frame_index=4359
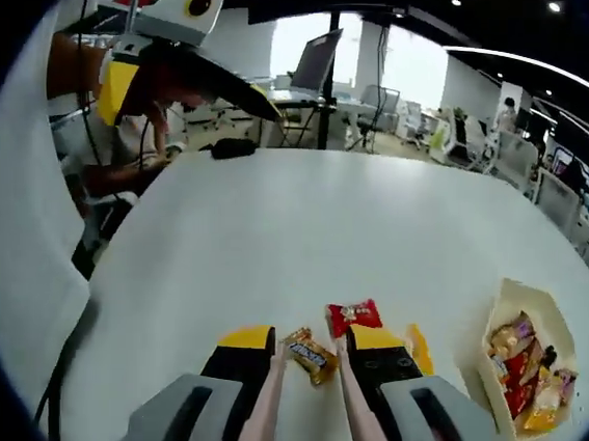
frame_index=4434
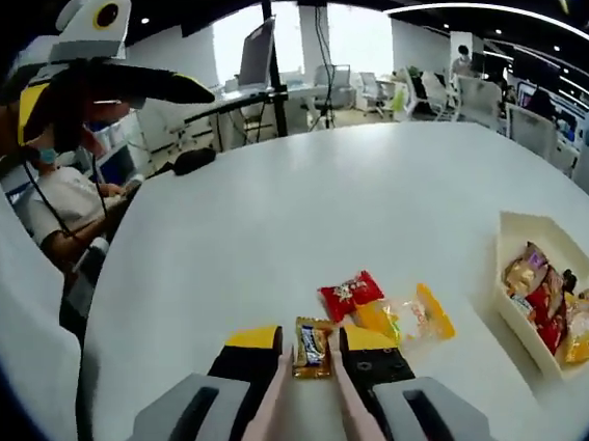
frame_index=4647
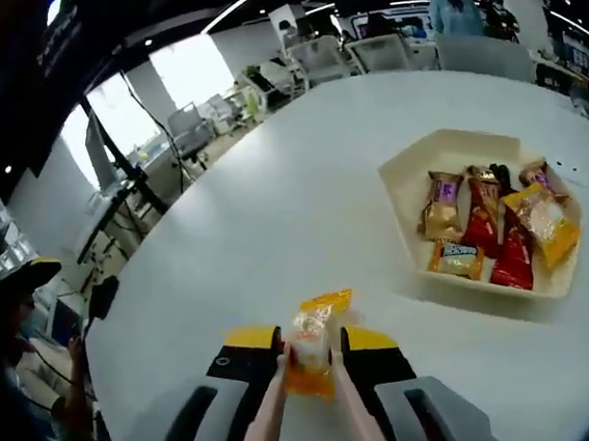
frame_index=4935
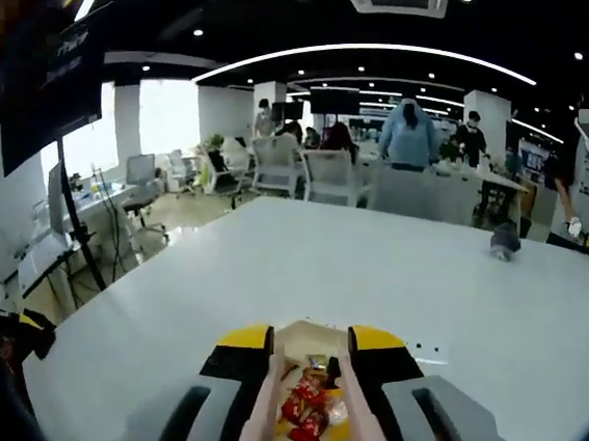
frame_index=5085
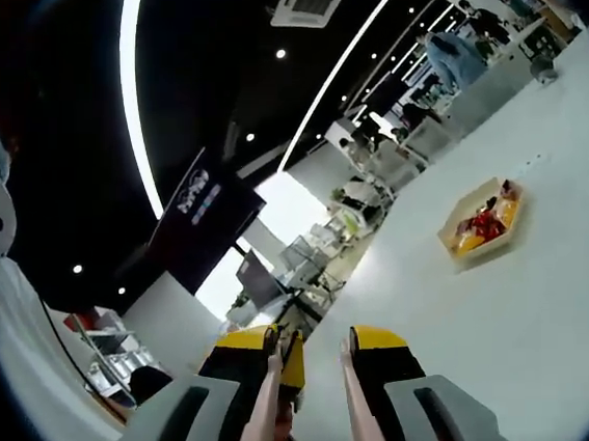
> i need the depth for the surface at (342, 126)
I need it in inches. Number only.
224.9
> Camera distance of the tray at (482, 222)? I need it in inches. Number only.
11.0
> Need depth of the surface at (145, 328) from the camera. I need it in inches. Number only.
131.8
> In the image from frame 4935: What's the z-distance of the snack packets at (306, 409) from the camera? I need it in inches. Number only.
7.5
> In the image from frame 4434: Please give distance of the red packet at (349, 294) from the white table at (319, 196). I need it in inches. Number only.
6.0
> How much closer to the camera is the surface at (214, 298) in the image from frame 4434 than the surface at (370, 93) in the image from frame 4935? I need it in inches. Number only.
199.2
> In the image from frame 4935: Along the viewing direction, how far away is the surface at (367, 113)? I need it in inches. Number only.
213.0
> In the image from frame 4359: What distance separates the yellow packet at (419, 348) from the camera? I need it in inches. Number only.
5.3
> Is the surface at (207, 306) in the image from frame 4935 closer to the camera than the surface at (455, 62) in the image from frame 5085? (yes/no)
yes
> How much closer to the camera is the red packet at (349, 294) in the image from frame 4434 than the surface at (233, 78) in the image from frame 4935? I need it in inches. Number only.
190.6
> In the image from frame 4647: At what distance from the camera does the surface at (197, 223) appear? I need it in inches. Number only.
13.1
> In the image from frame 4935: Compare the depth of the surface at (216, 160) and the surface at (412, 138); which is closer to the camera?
surface at (412, 138)
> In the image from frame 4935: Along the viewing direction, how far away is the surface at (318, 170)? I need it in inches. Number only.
70.8
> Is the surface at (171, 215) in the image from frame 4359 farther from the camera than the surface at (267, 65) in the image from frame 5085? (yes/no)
no
